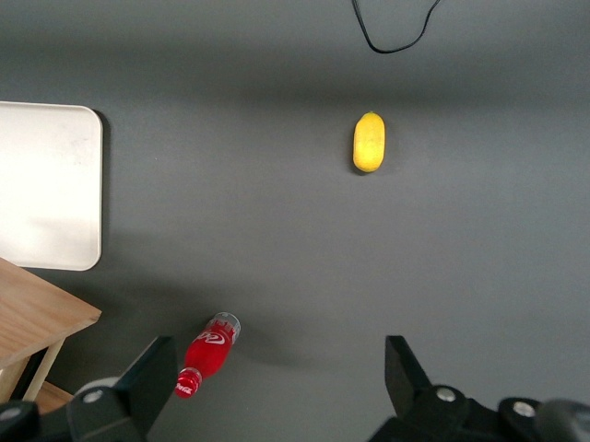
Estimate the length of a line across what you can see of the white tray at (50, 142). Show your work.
Physical span ≈ 27.0 cm
Edge pixels: (51, 105), (51, 268)
Apparent span = 268 − 105 = 163 px
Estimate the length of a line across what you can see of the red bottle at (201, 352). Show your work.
Physical span ≈ 4.9 cm
Edge pixels: (191, 345), (221, 365)
Apparent span = √((221 − 191)² + (365 − 345)²) = 36 px
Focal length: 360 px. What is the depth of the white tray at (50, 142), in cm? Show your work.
Distance from the camera = focal length × physical span ÷ apparent span = 360 × 27.0 ÷ 163 = 59.6 cm
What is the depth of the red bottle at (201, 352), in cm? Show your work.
Distance from the camera = focal length × physical span ÷ apparent span = 360 × 4.9 ÷ 36 = 49.0 cm
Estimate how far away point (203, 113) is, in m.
0.57
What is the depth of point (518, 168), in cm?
56.5
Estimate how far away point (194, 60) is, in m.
0.56
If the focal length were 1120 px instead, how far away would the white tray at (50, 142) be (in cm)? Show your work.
Distance from the camera = focal length × physical span ÷ apparent span = 1120 × 27.0 ÷ 163 = 185.5 cm
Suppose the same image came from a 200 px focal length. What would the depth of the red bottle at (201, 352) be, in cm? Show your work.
Distance from the camera = focal length × physical span ÷ apparent span = 200 × 4.9 ÷ 36 = 27.2 cm
